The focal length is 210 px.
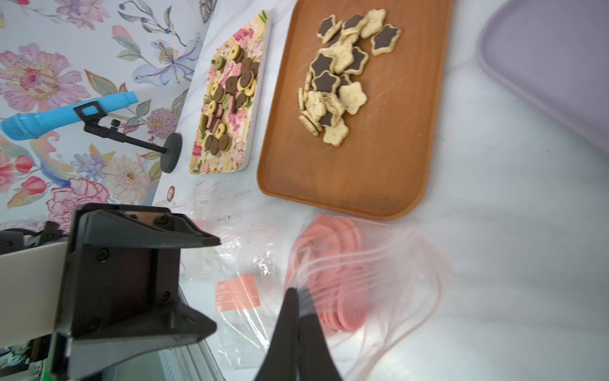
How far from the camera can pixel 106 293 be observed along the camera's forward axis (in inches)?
5.24

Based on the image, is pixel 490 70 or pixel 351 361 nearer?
pixel 490 70

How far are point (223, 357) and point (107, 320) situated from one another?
9.10 inches

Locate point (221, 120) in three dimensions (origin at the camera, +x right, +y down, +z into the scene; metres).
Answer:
(-0.160, -0.121, 0.448)

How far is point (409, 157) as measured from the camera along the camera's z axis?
0.190 meters

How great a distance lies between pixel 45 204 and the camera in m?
0.548

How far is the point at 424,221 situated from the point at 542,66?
125 mm

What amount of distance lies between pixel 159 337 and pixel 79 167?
695 mm

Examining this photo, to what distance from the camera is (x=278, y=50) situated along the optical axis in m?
0.369

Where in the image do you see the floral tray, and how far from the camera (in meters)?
(214,161), 0.437 meters

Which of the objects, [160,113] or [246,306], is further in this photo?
[160,113]

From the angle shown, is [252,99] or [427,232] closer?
[427,232]

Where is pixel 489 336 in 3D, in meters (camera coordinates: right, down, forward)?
(0.125, 0.094, 0.139)

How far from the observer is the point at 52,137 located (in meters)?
0.527

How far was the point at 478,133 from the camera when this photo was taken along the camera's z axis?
0.163 metres

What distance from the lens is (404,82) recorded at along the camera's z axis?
207 millimetres

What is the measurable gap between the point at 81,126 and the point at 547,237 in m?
0.850

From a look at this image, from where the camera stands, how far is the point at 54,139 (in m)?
0.529
